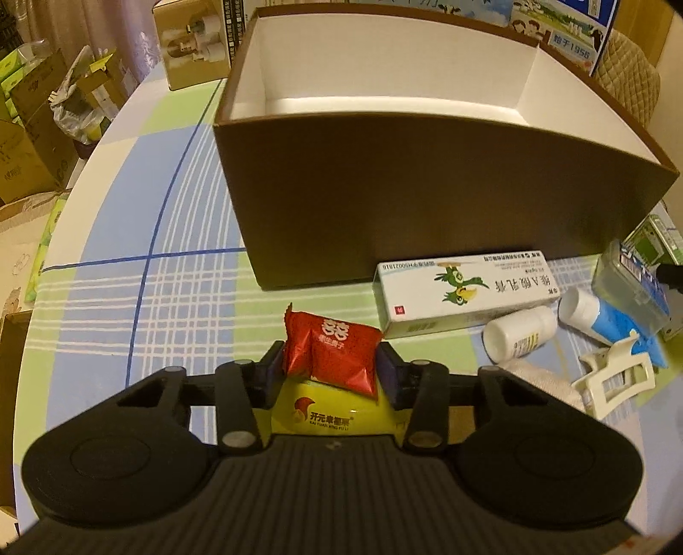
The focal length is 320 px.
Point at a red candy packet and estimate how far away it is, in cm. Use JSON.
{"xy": [331, 351], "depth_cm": 14.8}
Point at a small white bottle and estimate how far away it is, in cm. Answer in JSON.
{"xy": [511, 336], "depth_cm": 16.0}
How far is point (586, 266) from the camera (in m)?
0.222
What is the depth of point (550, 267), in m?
0.219
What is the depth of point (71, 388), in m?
0.153
